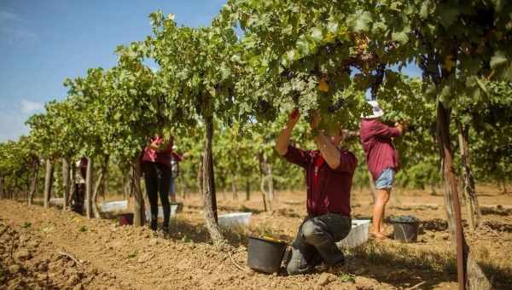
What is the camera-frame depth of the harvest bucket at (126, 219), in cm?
682.4
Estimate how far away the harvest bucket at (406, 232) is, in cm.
500.0
